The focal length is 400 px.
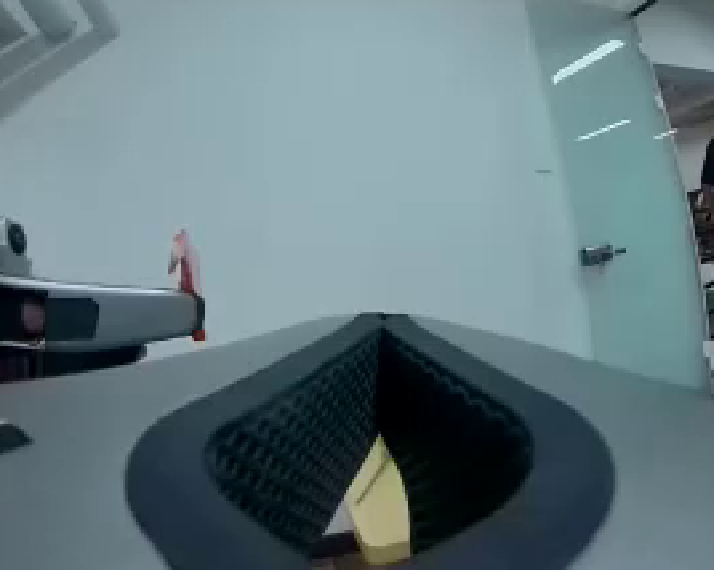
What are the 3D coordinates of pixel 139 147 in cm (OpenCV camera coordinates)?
(-78.3, -43.4, 129.6)

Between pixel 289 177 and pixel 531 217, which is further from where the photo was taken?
pixel 531 217

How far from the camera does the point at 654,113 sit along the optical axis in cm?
172.4

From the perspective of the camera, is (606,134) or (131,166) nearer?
(131,166)

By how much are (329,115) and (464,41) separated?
75.3cm

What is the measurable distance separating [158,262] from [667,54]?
328.2cm

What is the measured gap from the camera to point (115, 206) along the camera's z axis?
4.254ft

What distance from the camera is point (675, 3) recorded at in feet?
6.023

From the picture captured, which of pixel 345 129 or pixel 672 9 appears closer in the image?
pixel 345 129

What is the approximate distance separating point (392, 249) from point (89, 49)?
1401mm

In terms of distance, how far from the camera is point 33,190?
1228 mm

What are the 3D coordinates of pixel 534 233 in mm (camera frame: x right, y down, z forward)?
(756, -189, 1645)

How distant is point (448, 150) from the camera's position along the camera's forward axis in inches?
60.60

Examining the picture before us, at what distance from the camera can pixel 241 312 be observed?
141.7 centimetres

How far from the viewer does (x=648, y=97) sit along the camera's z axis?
171.7 cm

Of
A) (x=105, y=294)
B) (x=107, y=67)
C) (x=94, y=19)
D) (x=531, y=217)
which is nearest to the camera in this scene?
(x=105, y=294)

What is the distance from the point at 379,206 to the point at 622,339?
125.5cm

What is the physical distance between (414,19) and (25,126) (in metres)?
1.646

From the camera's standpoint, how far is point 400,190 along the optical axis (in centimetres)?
150.6

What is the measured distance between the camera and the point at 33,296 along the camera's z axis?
183 millimetres

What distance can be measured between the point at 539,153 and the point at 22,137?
211.5cm

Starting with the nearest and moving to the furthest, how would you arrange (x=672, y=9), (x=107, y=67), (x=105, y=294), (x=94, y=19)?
1. (x=105, y=294)
2. (x=94, y=19)
3. (x=107, y=67)
4. (x=672, y=9)

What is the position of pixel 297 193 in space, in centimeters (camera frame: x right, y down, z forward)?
(-21.9, -31.9, 142.5)
